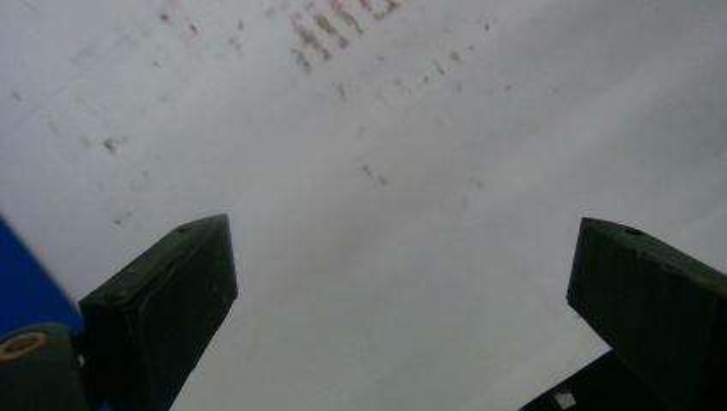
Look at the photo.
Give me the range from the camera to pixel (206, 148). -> ~0.220 m.
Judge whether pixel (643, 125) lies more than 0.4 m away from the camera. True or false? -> False.
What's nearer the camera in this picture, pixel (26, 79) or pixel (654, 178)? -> Pixel (26, 79).
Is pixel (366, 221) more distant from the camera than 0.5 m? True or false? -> False.
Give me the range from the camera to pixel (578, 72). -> ~0.228 m.
